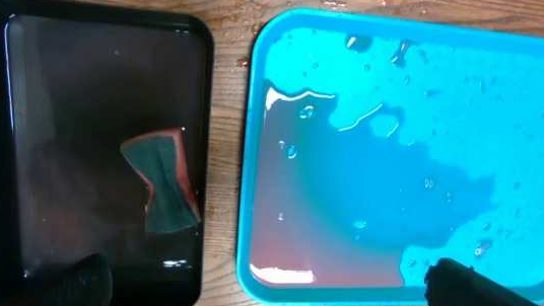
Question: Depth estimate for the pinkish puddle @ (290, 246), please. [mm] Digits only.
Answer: 356

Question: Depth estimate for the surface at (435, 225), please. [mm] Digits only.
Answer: 374

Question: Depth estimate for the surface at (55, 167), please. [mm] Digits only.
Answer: 307

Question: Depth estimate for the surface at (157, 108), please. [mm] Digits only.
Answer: 309

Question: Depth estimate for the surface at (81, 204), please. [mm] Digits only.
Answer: 317

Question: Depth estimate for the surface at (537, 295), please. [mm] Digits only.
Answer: 404

